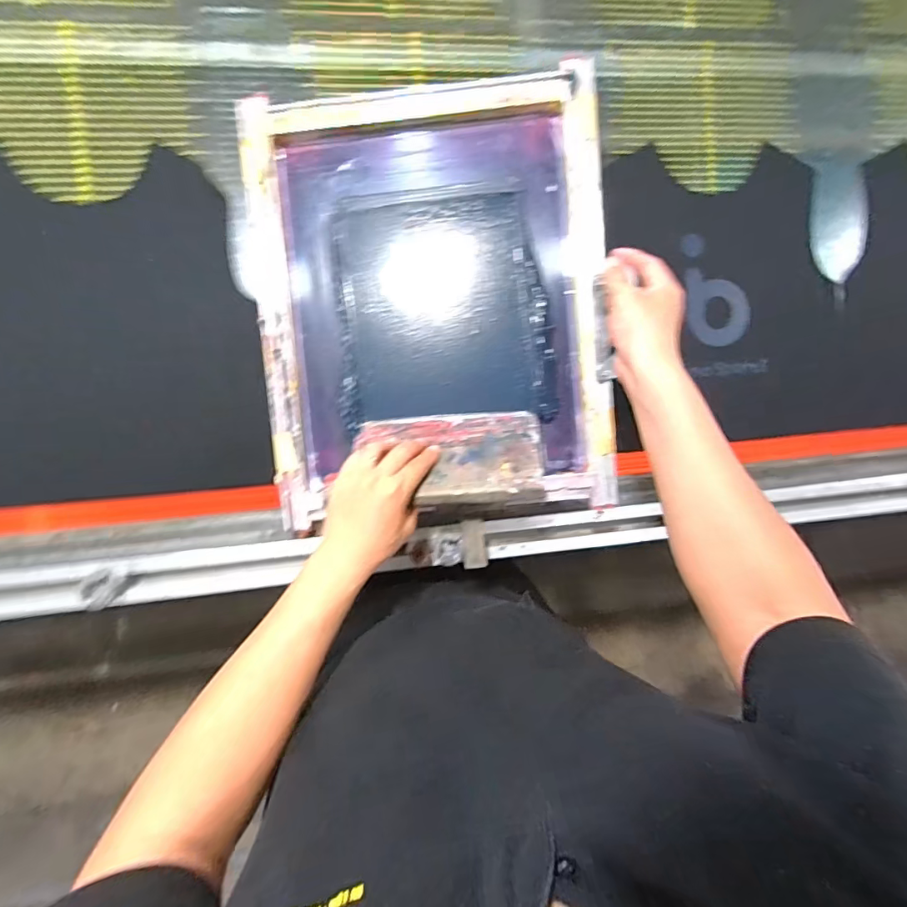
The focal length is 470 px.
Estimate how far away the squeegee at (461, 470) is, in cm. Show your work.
Endpoints: (354, 449), (541, 439)
True size ≈ 21.3 cm
Size in the image = √((541 - 354)² + (449 - 439)²) = 187 px
Distance = focal length · true size / size in the image = 470 · 21.3 / 187 = 53.5 cm
